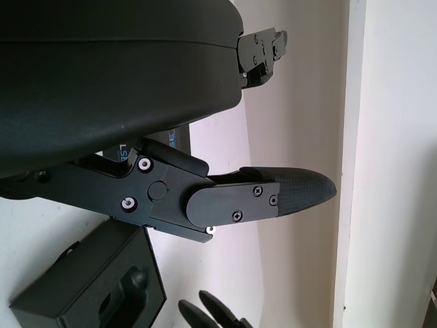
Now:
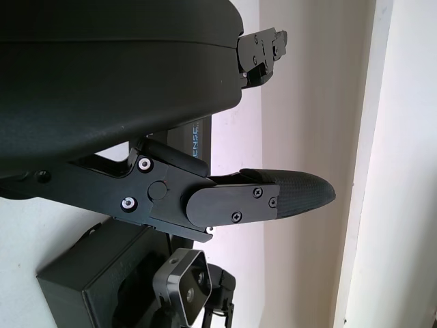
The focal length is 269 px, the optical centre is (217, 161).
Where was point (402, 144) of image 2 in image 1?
[387, 131]
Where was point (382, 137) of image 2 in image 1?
[367, 125]
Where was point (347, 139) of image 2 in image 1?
[332, 129]
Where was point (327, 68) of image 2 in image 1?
[307, 61]
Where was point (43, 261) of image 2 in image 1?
[16, 288]
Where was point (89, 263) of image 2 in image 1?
[65, 286]
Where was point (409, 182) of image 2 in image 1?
[396, 168]
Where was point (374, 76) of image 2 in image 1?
[354, 65]
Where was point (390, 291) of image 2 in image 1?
[386, 276]
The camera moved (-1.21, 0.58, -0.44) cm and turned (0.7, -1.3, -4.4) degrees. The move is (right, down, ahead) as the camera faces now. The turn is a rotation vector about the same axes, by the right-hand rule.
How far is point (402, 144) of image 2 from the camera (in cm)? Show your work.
In image 1: (387, 131)
Lens distortion: small
Without the rotation = (387, 131) rotated by (-0.7, 1.3, 4.4) degrees = (397, 147)
Disparity in x = 397 - 402 = -5 px, too small to triangulate
Depth ≈ 46.6 cm
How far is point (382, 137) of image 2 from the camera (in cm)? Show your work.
In image 1: (367, 125)
Lens distortion: small
Without the rotation = (367, 125) rotated by (-0.7, 1.3, 4.4) degrees = (377, 140)
Disparity in x = 377 - 382 = -5 px, too small to triangulate
Depth ≈ 46.9 cm
